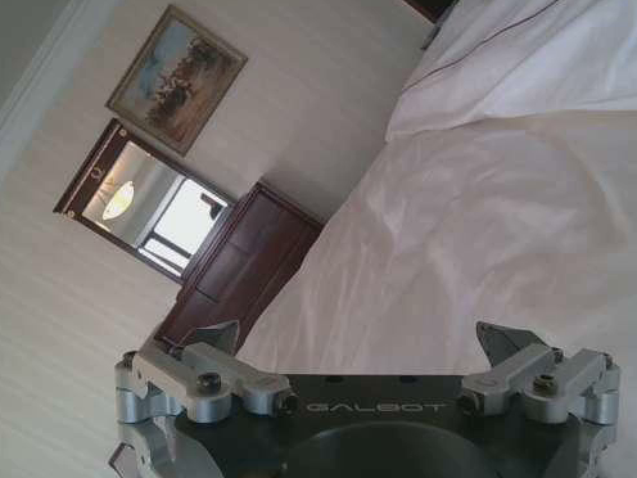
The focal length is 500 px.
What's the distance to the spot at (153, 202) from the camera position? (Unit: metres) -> Estimated at 3.407 m.
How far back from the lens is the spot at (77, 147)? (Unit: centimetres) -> 332.3 cm or so.
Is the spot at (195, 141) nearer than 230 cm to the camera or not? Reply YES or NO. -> NO
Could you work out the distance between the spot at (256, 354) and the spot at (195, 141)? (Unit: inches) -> Straight line: 93.6 in.
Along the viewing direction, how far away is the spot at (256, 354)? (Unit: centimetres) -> The depth is 129.1 cm.
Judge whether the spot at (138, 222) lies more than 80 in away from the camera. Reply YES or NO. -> YES
